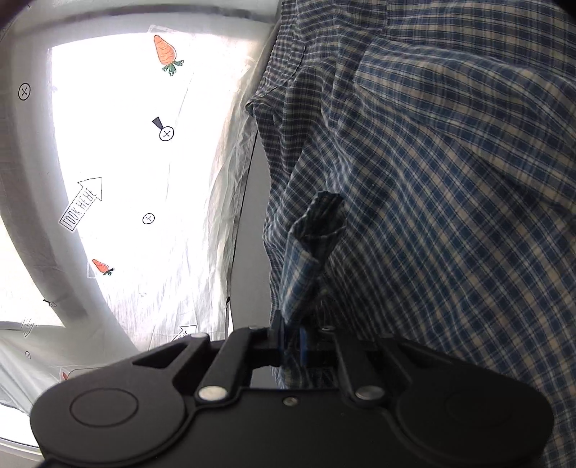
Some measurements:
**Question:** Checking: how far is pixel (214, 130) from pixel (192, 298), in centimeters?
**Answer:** That's roughly 41.6 cm.

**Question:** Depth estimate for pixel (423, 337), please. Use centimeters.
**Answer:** 20.9 cm, roughly.

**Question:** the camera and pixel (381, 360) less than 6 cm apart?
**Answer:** no

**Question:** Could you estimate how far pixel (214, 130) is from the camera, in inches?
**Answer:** 15.0 in from the camera.

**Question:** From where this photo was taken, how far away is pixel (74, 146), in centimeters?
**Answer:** The depth is 28.0 cm.

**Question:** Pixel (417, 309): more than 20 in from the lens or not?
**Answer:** no

